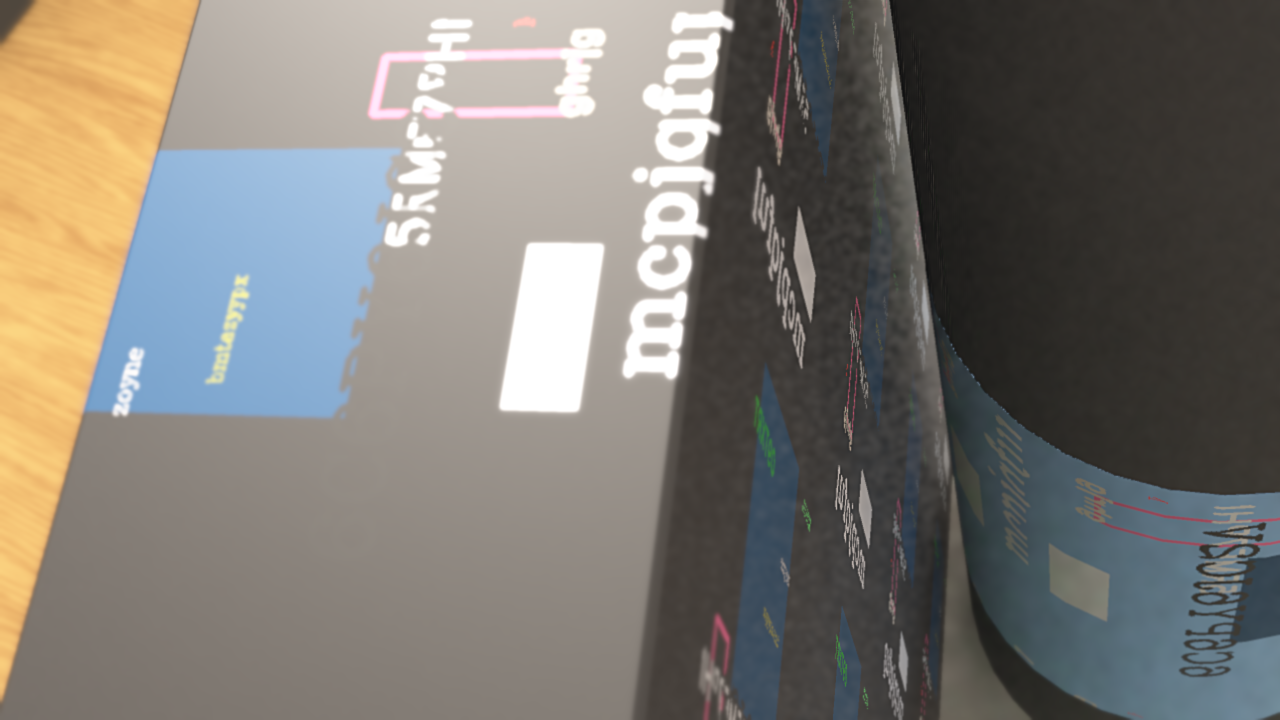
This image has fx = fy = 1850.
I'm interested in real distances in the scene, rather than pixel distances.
measured distance the point at x=1037, y=706 to the point at x=655, y=144: 0.268 meters
real distance the point at x=144, y=494 to the point at x=988, y=581: 0.236 meters
less depth (the point at x=655, y=144 vs the point at x=1037, y=706): the point at x=655, y=144
the point at x=642, y=58 distance to camera: 0.159 meters
the point at x=144, y=494 z distance from camera: 0.149 meters
the point at x=988, y=581 depth: 0.357 meters
the point at x=927, y=527 z-depth: 0.368 meters
the point at x=943, y=457 z distance from camera: 0.406 meters
